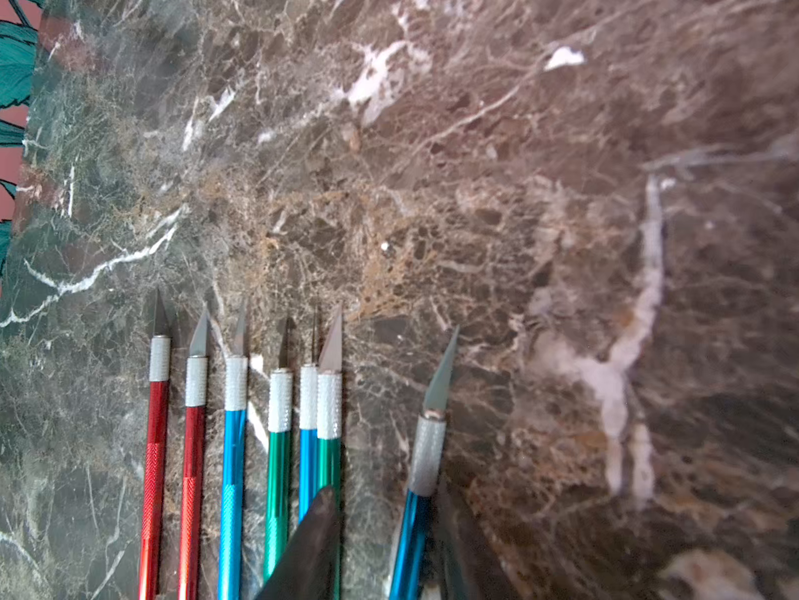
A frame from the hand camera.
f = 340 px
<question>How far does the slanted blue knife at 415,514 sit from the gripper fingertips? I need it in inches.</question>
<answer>approximately 0.4 in</answer>
